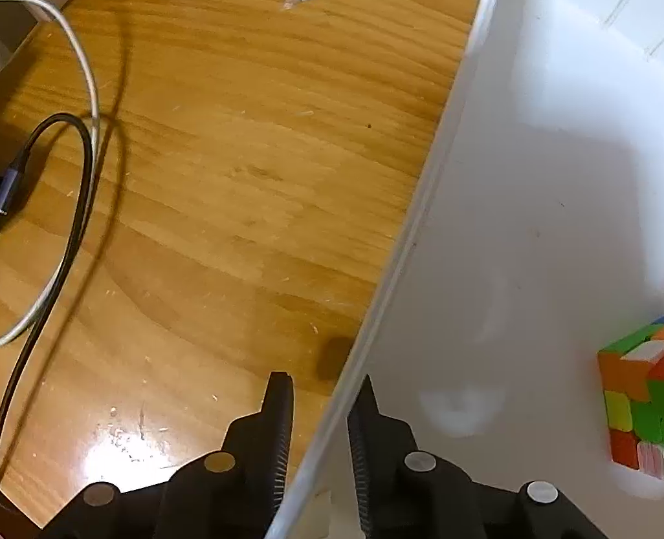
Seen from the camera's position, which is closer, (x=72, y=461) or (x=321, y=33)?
(x=72, y=461)

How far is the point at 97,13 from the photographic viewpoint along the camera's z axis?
1.319ft

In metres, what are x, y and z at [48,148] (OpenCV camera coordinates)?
(-0.330, -0.147, 0.363)

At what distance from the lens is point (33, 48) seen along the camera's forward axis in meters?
0.40

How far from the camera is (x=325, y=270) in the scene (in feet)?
1.10

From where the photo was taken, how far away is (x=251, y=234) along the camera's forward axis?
341 mm

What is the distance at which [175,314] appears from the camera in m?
0.33

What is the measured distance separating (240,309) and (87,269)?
0.17m

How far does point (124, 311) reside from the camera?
13.01 inches

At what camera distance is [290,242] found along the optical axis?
33.9 centimetres

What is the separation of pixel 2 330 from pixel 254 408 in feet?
1.01

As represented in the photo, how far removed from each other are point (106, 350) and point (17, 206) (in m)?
0.22

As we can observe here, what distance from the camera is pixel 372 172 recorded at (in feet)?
1.15

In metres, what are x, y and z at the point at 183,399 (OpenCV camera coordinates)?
(-0.130, 0.113, 0.318)

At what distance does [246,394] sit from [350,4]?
1.414 feet

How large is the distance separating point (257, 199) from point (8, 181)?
294 mm

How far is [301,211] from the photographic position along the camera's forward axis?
1.128ft

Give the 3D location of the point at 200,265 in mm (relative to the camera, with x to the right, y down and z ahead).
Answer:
(-116, -4, 337)

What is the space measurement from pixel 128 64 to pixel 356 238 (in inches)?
13.45
